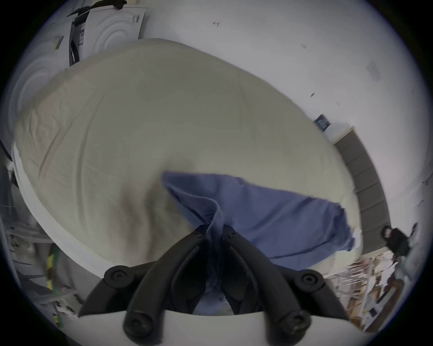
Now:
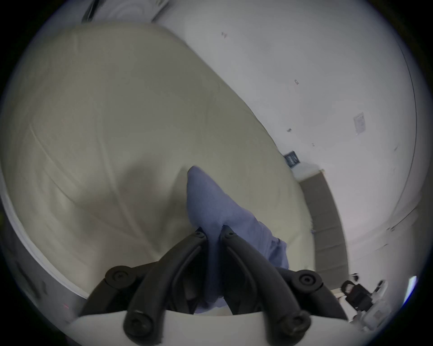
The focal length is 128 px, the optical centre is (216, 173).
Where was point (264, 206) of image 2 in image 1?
[314, 174]
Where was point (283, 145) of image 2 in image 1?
[311, 111]
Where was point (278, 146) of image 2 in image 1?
[306, 112]
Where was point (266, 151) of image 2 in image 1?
[299, 121]
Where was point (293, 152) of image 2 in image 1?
[322, 115]
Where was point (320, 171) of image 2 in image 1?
[351, 129]
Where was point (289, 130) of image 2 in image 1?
[312, 94]
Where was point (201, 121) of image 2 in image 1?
[245, 111]
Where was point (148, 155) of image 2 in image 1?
[225, 153]
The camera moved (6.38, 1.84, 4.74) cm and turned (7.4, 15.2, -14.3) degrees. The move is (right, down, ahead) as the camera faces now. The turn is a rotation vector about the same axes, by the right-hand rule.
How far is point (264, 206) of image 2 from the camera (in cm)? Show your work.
Same point in image 1: (314, 174)
Lens distortion: too large to triangulate
Estimated depth ≈ 38.3 cm
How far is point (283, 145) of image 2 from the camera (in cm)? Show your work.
Same point in image 1: (311, 111)
Lens distortion: too large to triangulate
Estimated depth ≈ 112.5 cm
